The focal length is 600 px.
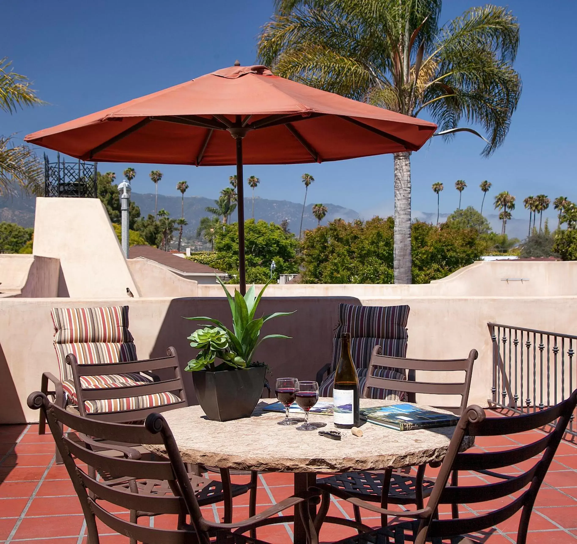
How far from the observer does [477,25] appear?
15.3 metres

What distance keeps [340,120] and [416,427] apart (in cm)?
285

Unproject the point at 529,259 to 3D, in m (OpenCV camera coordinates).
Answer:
(16.65, -0.89, 41.66)

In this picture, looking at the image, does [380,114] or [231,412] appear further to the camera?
[380,114]

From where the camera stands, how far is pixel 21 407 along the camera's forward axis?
5453 millimetres

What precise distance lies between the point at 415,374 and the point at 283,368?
1.25 meters

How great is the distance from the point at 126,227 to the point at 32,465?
522 inches

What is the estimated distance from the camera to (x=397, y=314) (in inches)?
210

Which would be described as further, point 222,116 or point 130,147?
point 130,147

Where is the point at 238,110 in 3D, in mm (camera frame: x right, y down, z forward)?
(-257, -834, 3115)

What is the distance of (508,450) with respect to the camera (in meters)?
1.85

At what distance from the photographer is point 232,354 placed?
2430mm

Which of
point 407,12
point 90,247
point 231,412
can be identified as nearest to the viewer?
point 231,412

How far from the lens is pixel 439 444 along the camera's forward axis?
80.5 inches

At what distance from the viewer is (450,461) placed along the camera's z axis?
1.69 metres

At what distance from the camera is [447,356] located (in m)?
5.93

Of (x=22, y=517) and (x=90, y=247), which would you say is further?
(x=90, y=247)

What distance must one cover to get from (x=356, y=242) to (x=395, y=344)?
63.5 ft

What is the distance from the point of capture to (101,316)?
17.0 feet

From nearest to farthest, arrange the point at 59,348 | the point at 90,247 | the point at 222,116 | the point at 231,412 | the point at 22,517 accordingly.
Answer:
the point at 231,412
the point at 22,517
the point at 222,116
the point at 59,348
the point at 90,247

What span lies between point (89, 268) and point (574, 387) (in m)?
8.51

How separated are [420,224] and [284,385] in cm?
2279

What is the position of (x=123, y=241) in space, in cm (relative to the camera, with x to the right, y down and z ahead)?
(-467, -85, 1703)
